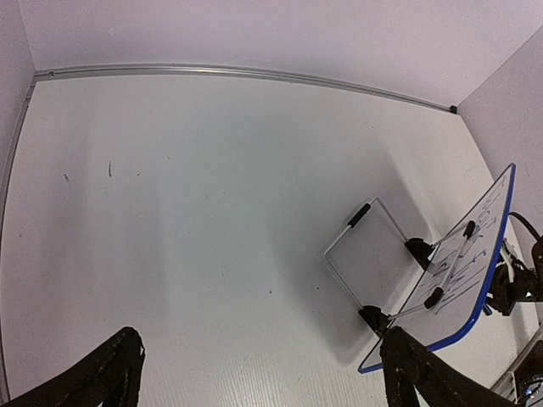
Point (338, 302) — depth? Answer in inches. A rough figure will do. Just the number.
14
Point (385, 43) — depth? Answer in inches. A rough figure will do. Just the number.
21
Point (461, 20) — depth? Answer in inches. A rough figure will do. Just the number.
18
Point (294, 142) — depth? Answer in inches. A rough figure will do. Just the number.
18
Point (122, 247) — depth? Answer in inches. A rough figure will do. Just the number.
12
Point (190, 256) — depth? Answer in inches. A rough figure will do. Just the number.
13
